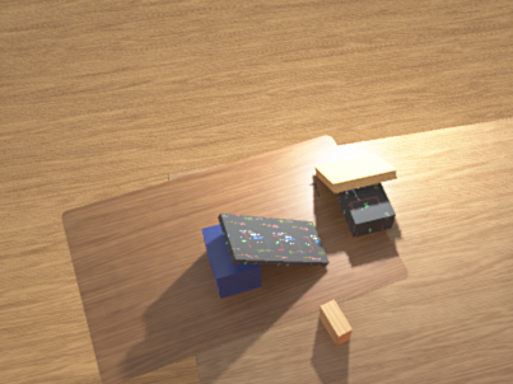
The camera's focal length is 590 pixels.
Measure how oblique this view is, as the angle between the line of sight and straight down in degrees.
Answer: 36
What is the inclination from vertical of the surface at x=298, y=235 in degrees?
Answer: 59
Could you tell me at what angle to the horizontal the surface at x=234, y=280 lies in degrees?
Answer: 89
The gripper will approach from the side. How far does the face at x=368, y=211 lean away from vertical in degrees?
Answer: 90
